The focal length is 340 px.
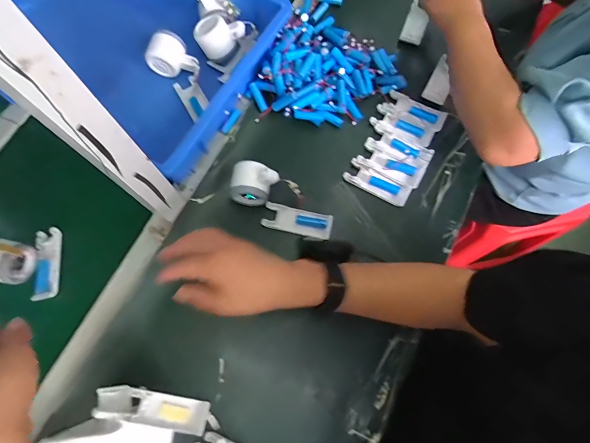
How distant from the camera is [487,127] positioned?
0.45 meters

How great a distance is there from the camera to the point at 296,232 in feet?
1.73

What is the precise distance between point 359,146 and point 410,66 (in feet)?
0.81

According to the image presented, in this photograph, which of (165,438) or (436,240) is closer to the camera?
(165,438)

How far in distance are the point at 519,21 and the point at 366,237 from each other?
0.50m

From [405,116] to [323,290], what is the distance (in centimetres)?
36.9

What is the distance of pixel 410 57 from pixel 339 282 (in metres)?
0.52

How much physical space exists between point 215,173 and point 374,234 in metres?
0.28

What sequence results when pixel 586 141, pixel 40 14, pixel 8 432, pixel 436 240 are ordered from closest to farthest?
pixel 8 432 < pixel 586 141 < pixel 436 240 < pixel 40 14

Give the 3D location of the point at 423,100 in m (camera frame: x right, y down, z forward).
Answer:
(0.228, -0.215, 0.601)

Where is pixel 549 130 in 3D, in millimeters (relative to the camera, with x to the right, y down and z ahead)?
(329, -117, 437)

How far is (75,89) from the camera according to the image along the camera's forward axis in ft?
0.89

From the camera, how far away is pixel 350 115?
59.2cm

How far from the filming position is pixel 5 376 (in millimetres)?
285

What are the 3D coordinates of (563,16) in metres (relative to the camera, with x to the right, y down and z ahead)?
(0.471, -0.359, 0.593)

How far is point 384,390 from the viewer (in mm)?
472

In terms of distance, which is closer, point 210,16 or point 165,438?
point 165,438

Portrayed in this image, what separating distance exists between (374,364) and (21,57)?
500mm

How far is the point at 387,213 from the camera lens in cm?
54.5

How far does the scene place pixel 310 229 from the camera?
1.726 feet

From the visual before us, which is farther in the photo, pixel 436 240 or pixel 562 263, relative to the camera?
pixel 436 240

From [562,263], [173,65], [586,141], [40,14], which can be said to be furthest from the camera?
[40,14]

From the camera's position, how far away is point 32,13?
663 millimetres
